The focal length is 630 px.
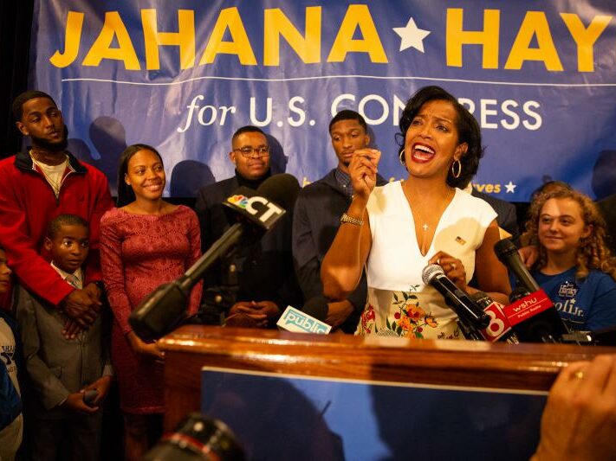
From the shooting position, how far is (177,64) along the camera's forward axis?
12.9ft

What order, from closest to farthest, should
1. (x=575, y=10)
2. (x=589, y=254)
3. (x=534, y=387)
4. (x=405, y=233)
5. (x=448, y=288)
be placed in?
(x=534, y=387)
(x=448, y=288)
(x=405, y=233)
(x=589, y=254)
(x=575, y=10)

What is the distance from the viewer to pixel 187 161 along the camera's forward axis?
155 inches

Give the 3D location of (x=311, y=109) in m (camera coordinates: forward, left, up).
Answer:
(3.86, -0.02, 0.75)

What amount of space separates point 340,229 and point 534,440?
3.79 ft

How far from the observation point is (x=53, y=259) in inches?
132

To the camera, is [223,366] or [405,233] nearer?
[223,366]

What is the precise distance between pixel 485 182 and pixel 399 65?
88 cm

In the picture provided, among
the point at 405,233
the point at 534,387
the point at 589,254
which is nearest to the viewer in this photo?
the point at 534,387

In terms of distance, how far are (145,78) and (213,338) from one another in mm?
3172

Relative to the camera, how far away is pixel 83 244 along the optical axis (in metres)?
3.30

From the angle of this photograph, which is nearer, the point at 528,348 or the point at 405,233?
the point at 528,348

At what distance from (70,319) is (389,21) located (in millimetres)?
2488

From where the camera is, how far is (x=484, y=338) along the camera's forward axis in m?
1.58

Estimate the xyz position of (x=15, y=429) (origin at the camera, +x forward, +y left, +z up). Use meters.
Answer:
(2.79, 1.29, -0.88)

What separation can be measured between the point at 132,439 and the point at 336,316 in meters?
1.26

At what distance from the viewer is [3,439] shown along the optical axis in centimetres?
273

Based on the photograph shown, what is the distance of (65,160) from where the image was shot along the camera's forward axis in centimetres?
358

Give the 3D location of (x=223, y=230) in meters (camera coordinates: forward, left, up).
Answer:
(3.66, 0.49, 0.00)

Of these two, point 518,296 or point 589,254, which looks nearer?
point 518,296

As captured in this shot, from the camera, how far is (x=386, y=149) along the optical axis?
12.5 ft

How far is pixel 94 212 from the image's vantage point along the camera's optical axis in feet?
11.8

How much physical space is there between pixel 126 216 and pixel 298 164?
3.68 ft
